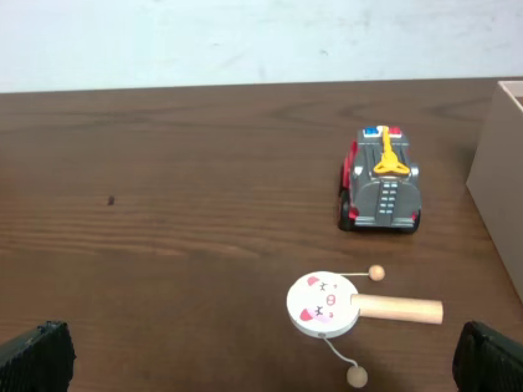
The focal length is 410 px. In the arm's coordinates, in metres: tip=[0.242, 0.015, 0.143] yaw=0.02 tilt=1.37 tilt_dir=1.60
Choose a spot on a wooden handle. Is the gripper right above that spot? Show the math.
Wooden handle: at (393, 308)
Where the gripper would land: below the image
Error right in the image ≈ 0.085 m
Error up in the image ≈ 0.116 m
Image right, in the arm's axes = (cos(yaw), sin(yaw)) = (cos(0.02), sin(0.02)) = (1.000, 0.020)
Image up, in the arm's axes = (-sin(yaw), cos(yaw)) = (-0.020, 1.000)
Move = error right · image right + error up · image up = 0.085 · (1.000, 0.020) + 0.116 · (-0.020, 1.000) = (0.083, 0.118) m
Target = tip + move = (0.242, 0.015) + (0.083, 0.118) = (0.325, 0.133) m
Distance to move = √(0.083² + 0.118²) = 0.144 m
Lined up (within 0.02 m)? 0.144 ≥ 0.02, so no
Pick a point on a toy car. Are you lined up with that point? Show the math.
Toy car: at (379, 186)
Where the gripper would land: below the image
Error right in the image ≈ 0.088 m
Error up in the image ≈ 0.192 m
Image right, in the arm's axes = (cos(yaw), sin(yaw)) = (cos(0.02), sin(0.02)) = (1.000, 0.020)
Image up, in the arm's axes = (-sin(yaw), cos(yaw)) = (-0.020, 1.000)
Move = error right · image right + error up · image up = 0.088 · (1.000, 0.020) + 0.192 · (-0.020, 1.000) = (0.084, 0.194) m
Target = tip + move = (0.242, 0.015) + (0.084, 0.194) = (0.326, 0.209) m
Distance to move = √(0.084² + 0.194²) = 0.211 m
Lined up (within 0.02 m)? 0.211 ≥ 0.02, so no
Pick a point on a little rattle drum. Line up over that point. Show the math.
Little rattle drum: at (326, 305)
Where the gripper would land: below the image
Error right in the image ≈ 0.041 m
Error up in the image ≈ 0.122 m
Image right, in the arm's axes = (cos(yaw), sin(yaw)) = (cos(0.02), sin(0.02)) = (1.000, 0.020)
Image up, in the arm's axes = (-sin(yaw), cos(yaw)) = (-0.020, 1.000)
Move = error right · image right + error up · image up = 0.041 · (1.000, 0.020) + 0.122 · (-0.020, 1.000) = (0.039, 0.123) m
Target = tip + move = (0.242, 0.015) + (0.039, 0.123) = (0.281, 0.138) m
Distance to move = √(0.039² + 0.123²) = 0.129 m
Lined up before moving (within 0.02 m)? 0.129 ≥ 0.02, so no
